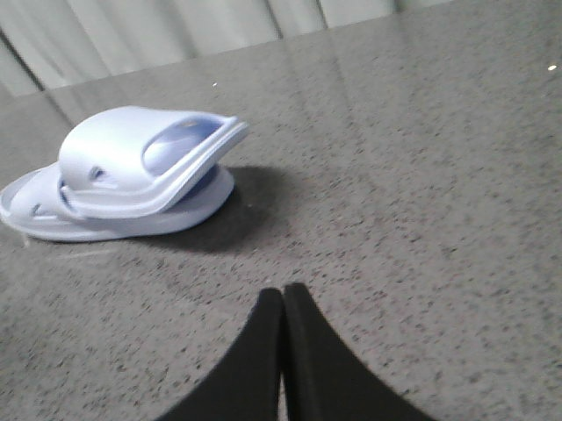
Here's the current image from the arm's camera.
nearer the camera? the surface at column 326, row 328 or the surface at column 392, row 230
the surface at column 326, row 328
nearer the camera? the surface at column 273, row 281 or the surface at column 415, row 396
the surface at column 415, row 396
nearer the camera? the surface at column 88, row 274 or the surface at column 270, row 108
the surface at column 88, row 274
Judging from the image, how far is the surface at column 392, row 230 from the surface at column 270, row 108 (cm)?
24.0 cm
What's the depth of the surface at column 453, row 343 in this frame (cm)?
19.3 cm
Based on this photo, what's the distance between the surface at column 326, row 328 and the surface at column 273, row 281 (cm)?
17.3 cm
